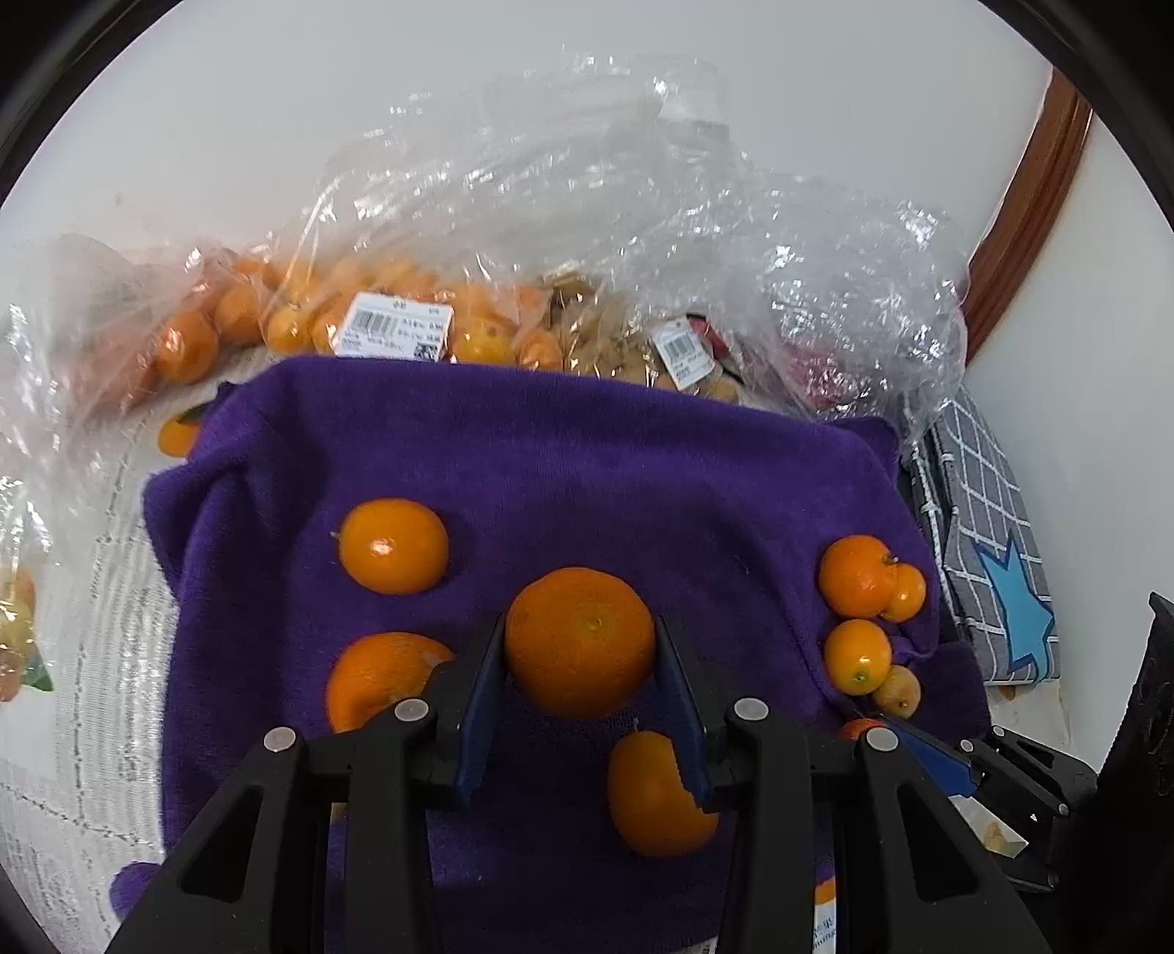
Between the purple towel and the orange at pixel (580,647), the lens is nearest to the orange.
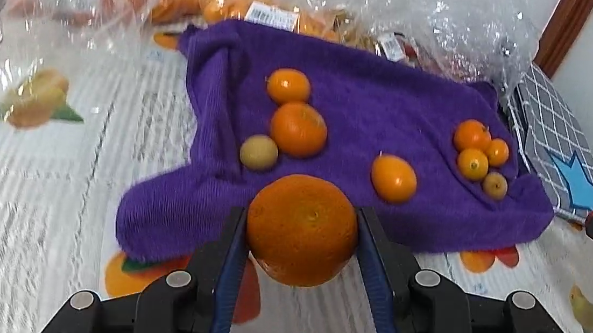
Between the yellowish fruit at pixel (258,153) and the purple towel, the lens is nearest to the yellowish fruit.
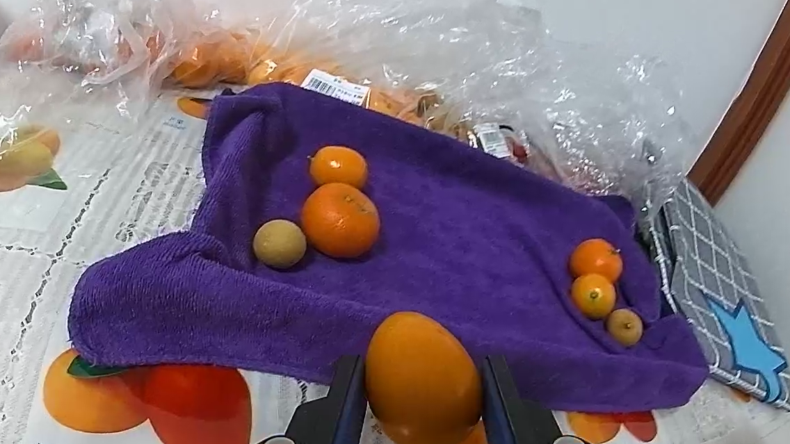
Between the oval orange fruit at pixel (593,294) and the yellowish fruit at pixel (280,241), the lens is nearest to the yellowish fruit.
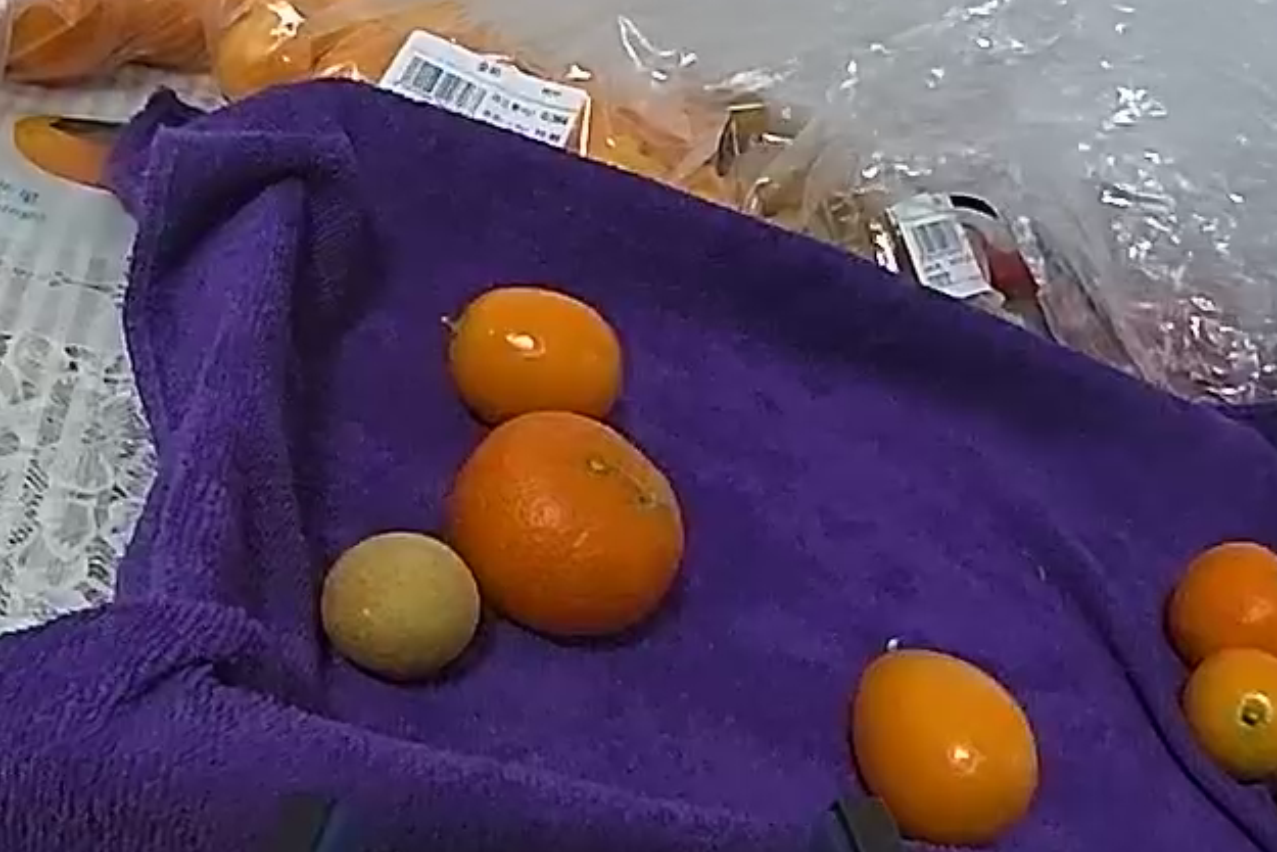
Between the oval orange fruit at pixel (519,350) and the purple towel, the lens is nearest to the purple towel.
